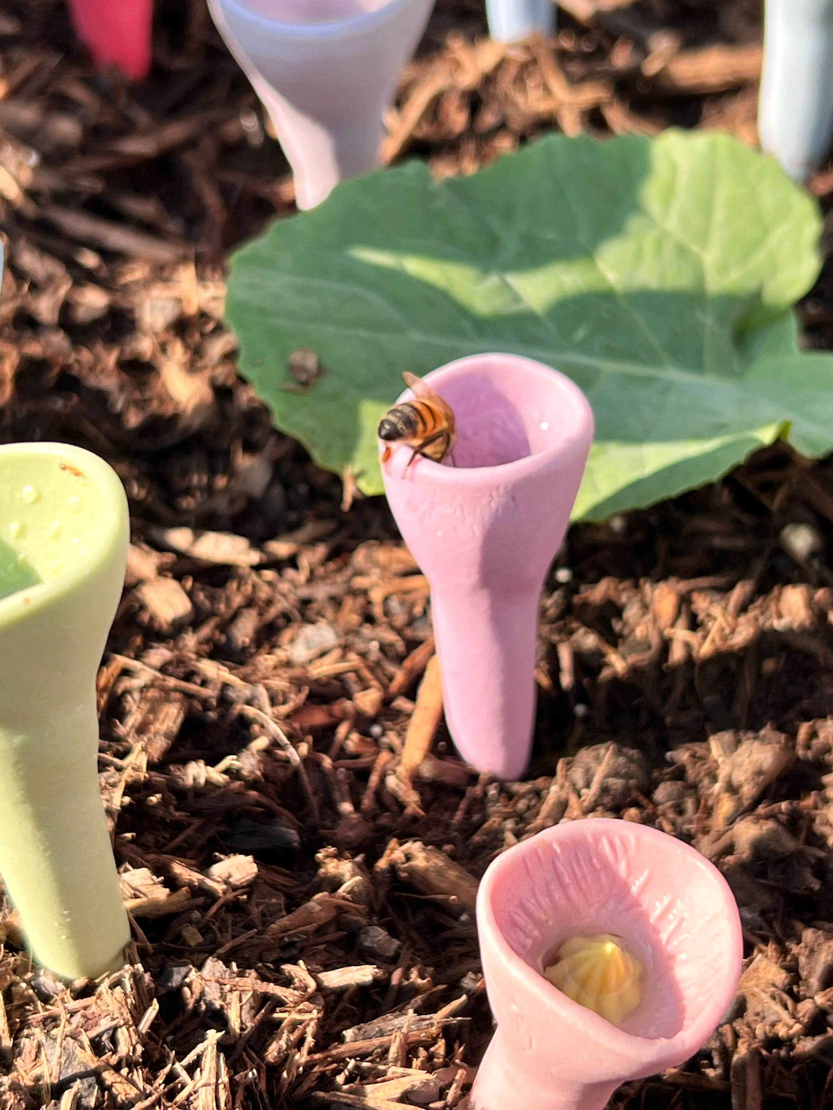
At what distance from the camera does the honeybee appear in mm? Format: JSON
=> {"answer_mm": 196}
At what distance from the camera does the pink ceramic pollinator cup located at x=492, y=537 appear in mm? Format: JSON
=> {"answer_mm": 200}
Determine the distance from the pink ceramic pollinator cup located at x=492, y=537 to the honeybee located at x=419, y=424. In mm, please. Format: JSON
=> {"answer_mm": 14}
